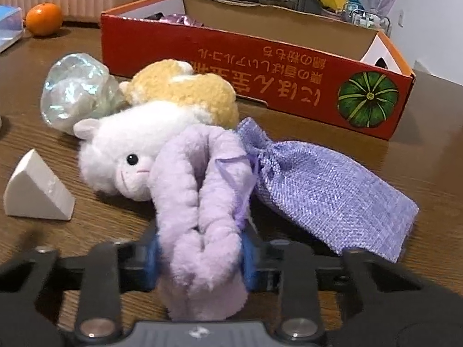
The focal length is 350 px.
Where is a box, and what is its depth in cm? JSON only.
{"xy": [326, 70], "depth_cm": 29.7}
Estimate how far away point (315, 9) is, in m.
2.720
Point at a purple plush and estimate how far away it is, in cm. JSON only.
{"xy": [195, 239], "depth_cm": 11.8}
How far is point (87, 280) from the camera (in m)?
0.074
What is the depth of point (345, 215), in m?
0.162
